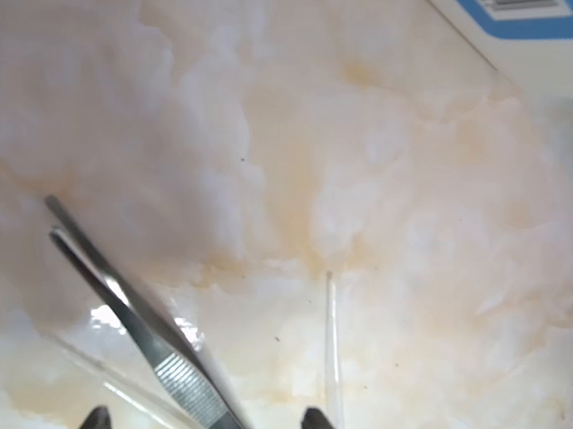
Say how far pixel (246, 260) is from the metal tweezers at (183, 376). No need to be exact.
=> ~4 cm.
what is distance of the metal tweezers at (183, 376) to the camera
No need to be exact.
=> ~13 cm.
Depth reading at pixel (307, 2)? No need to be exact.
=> ~12 cm.
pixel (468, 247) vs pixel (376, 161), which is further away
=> Pixel (468, 247).
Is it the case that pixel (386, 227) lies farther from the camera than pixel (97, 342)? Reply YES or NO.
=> YES.
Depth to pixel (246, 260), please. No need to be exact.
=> ~13 cm.
